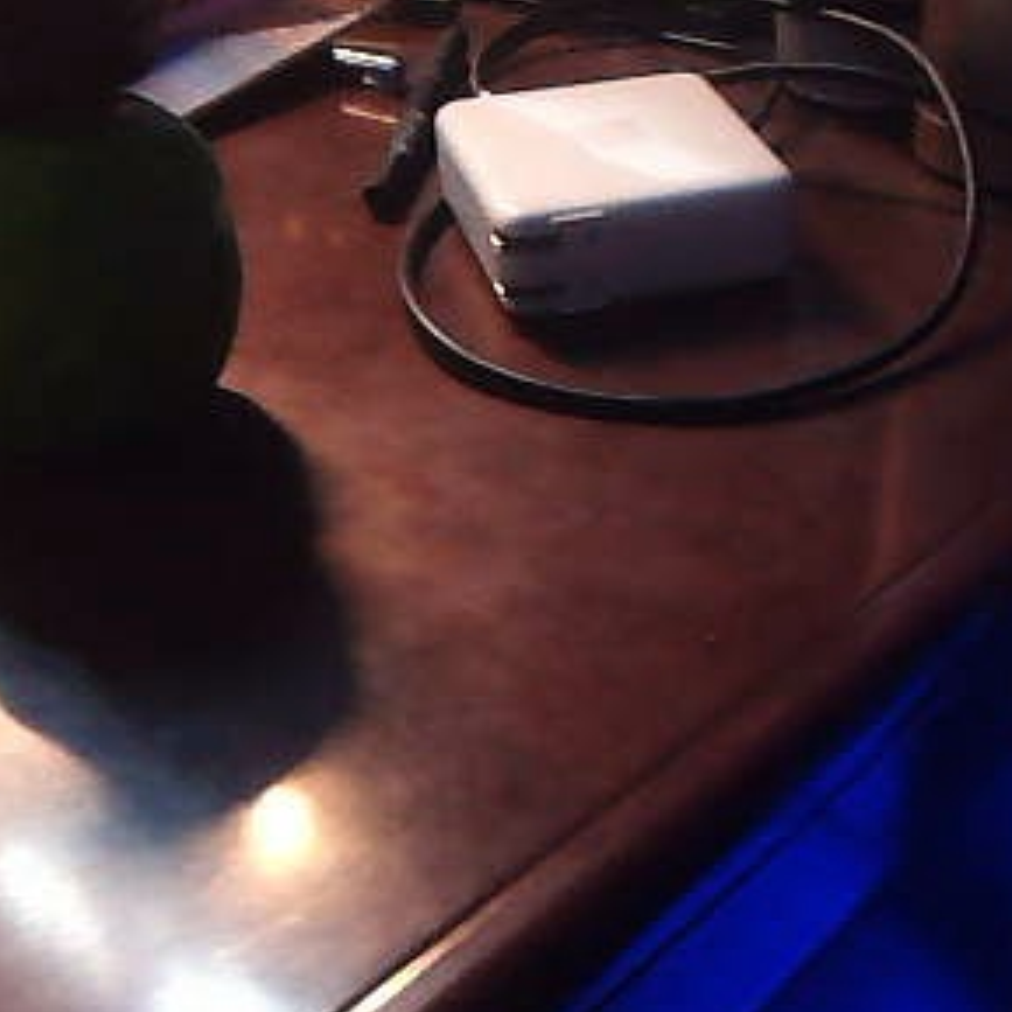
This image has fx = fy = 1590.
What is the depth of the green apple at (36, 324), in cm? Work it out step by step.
Actual size ≈ 6.3 cm
Endpoints: (31, 127), (40, 445)
Apparent size = √((40 - 31)² + (445 - 127)²) = 318 px
Depth = focal length × actual size / apparent size = 1590 × 6.3 / 318 = 31.5 cm
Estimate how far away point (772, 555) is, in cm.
32.6
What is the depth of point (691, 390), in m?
0.38
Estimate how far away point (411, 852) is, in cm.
25.8
